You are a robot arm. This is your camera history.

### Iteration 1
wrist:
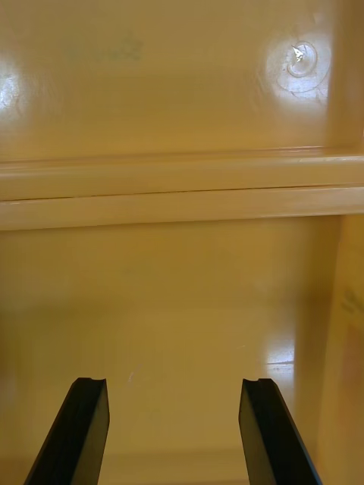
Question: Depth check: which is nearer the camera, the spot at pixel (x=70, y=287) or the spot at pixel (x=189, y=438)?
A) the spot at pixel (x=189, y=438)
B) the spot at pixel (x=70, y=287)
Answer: B) the spot at pixel (x=70, y=287)

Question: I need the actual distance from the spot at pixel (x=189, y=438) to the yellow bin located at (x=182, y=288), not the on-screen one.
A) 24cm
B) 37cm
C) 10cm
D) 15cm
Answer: D) 15cm

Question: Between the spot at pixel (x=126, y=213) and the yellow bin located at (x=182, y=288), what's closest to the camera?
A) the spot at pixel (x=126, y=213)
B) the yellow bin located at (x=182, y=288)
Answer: A) the spot at pixel (x=126, y=213)


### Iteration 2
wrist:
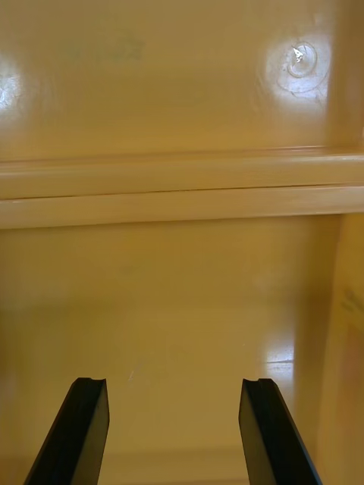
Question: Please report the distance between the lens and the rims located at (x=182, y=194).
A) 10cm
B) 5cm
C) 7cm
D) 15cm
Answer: D) 15cm

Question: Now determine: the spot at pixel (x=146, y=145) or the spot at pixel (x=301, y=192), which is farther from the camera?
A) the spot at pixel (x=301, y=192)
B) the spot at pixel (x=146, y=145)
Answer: B) the spot at pixel (x=146, y=145)

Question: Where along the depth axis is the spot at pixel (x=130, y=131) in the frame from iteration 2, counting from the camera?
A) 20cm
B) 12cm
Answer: A) 20cm

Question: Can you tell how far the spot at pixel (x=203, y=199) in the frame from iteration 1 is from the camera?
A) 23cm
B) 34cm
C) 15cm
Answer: C) 15cm

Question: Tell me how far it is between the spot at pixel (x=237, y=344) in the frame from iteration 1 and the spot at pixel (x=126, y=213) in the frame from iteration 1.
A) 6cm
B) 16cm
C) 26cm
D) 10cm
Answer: B) 16cm

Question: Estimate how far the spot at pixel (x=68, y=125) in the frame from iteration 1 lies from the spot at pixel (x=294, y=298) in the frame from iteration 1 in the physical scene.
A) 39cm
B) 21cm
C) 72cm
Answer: B) 21cm

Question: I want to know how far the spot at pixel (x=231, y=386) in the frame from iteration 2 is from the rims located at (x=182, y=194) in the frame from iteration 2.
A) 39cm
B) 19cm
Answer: B) 19cm

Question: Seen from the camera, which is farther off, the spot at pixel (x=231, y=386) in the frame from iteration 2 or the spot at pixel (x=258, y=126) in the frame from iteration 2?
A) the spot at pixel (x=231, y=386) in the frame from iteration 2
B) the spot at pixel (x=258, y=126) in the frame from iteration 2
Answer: A) the spot at pixel (x=231, y=386) in the frame from iteration 2

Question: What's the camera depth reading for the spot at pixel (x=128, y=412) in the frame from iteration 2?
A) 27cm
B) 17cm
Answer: A) 27cm

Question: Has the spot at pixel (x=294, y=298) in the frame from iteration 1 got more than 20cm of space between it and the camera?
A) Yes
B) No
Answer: A) Yes

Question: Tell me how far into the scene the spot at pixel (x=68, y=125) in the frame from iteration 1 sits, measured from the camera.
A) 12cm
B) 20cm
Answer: B) 20cm

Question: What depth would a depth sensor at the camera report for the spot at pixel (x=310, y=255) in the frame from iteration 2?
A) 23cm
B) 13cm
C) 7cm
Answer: A) 23cm

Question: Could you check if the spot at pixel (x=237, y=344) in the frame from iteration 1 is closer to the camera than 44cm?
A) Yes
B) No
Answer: A) Yes

